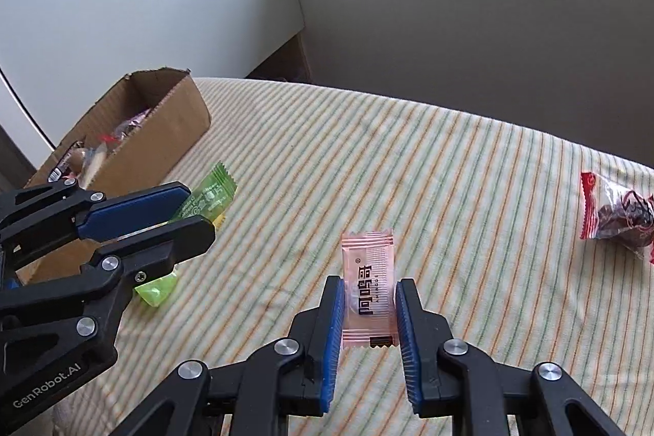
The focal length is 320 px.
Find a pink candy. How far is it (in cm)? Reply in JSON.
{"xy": [368, 288], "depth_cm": 12.2}
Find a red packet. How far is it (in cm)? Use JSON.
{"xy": [620, 211], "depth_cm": 15.3}
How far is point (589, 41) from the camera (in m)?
0.429
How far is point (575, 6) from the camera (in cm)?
39.2
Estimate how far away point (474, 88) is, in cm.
65.3
